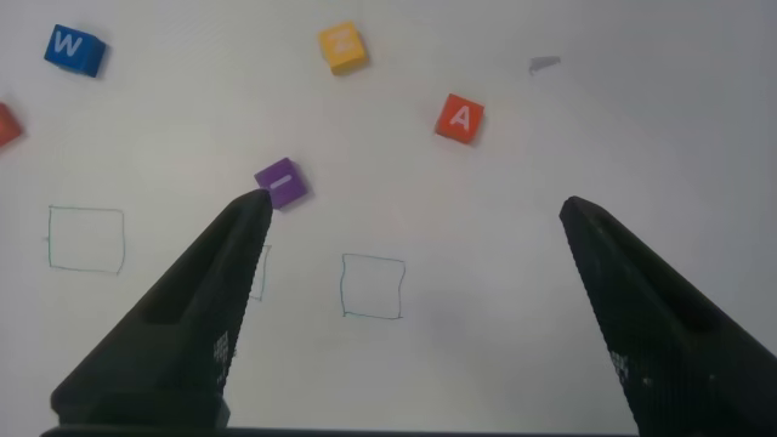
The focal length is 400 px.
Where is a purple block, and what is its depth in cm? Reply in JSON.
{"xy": [279, 180], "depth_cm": 30.1}
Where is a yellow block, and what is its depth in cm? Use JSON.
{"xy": [338, 38], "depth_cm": 30.7}
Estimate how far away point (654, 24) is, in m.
0.336
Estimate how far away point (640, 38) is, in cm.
33.5
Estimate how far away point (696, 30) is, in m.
0.337
